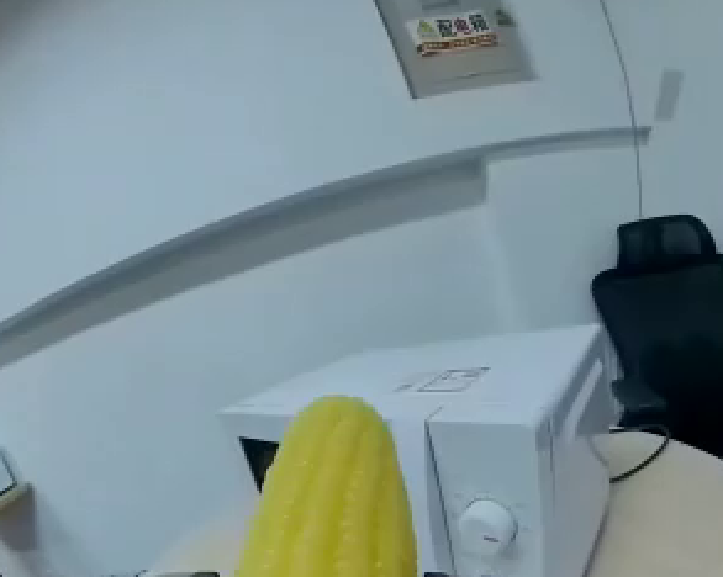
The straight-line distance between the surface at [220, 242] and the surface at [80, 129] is 73 centimetres.
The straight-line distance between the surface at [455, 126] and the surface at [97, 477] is 204 centimetres.
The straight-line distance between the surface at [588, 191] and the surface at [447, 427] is 132 centimetres.
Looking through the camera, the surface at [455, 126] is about 122 centimetres away.
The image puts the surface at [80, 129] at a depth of 122 centimetres.
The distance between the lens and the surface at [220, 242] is 136 centimetres.
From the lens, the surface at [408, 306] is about 135 centimetres away.
